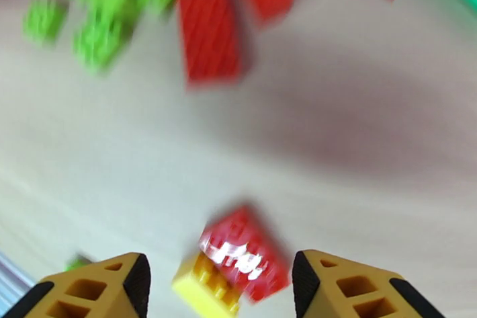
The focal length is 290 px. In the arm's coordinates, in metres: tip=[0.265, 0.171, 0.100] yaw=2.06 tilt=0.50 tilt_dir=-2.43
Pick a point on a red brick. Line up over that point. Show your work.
Red brick: pixel (246, 251)
Where the gripper would land: (237, 201)
Error right in the picture ≈ 0.006 m
Error up in the picture ≈ -0.028 m
Picture right, in the arm's axes = (cos(yaw), sin(yaw)) = (cos(2.06), sin(2.06)) = (-0.470, 0.883)
Picture up, in the arm's axes = (-sin(yaw), cos(yaw)) = (-0.883, -0.470)
Move = error right × picture right + error up × picture up = 0.006 × (-0.470, 0.883) + (-0.028) × (-0.883, -0.470) = (0.022, 0.018) m
Goal = tip + move = (0.265, 0.171) + (0.022, 0.018) = (0.287, 0.189) m
Length of the move = √(0.022² + 0.018²) = 0.028 m
Already lined up (within 0.02 m)? 0.028 ≥ 0.02, so no
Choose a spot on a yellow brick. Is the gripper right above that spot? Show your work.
Yellow brick: pixel (204, 290)
Where the gripper would land: (237, 201)
Error right in the picture ≈ -0.019 m
Error up in the picture ≈ -0.053 m
Picture right, in the arm's axes = (cos(yaw), sin(yaw)) = (cos(2.06), sin(2.06)) = (-0.470, 0.883)
Picture up, in the arm's axes = (-sin(yaw), cos(yaw)) = (-0.883, -0.470)
Move = error right × picture right + error up × picture up = -0.019 × (-0.470, 0.883) + (-0.053) × (-0.883, -0.470) = (0.056, 0.008) m
Goal = tip + move = (0.265, 0.171) + (0.056, 0.008) = (0.321, 0.179) m
Length of the move = √(0.056² + 0.008²) = 0.057 m
Lined up (within 0.02 m)? 0.057 ≥ 0.02, so no
